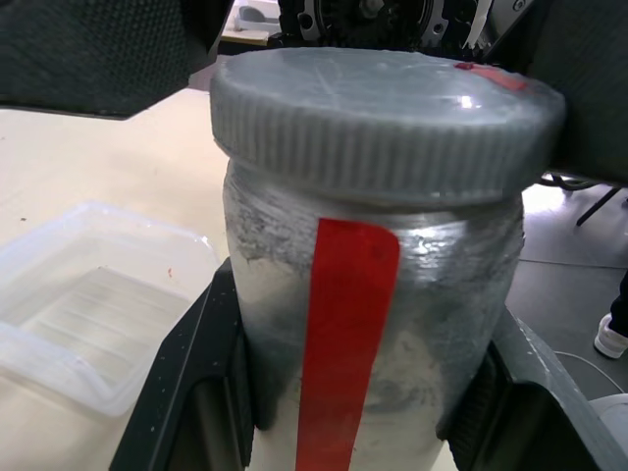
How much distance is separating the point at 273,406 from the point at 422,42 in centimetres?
11.1

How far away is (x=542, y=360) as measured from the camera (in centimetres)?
6.1

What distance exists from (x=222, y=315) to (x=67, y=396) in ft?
0.661

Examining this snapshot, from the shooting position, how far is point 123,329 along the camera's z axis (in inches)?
9.95

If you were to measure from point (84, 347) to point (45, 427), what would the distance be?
0.160 ft

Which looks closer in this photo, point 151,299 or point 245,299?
point 245,299

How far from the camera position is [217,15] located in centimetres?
7.6

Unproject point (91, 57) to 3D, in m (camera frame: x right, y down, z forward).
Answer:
(-0.032, -0.025, 0.054)

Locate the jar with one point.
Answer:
[374, 323]

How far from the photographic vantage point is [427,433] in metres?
0.066

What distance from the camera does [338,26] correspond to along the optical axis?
0.124 meters

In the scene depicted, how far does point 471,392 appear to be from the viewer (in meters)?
0.065

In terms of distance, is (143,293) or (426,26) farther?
(143,293)

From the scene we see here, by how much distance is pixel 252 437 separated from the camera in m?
0.071

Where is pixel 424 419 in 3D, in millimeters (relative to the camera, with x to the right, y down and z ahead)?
(18, 30, 64)

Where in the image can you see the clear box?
(55, 378)

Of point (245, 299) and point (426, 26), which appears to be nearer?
point (245, 299)

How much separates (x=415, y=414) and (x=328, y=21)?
0.385 feet

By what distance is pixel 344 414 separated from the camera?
0.061m
